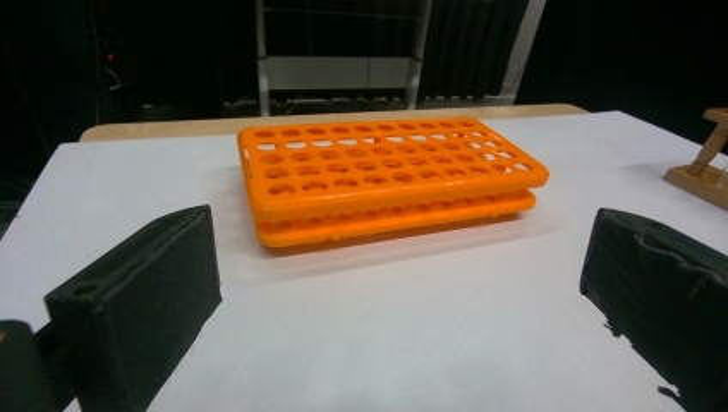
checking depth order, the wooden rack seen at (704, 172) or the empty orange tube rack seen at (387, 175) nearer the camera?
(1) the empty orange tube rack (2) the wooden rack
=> 1
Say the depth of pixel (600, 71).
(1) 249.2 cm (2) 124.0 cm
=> 2
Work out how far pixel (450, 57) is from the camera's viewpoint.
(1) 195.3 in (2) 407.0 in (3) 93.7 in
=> 3
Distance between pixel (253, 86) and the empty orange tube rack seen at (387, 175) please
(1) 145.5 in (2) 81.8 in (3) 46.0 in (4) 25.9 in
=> 2
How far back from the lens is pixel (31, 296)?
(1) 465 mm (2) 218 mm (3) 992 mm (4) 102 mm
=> 2
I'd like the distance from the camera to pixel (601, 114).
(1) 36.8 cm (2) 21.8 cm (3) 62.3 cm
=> 3
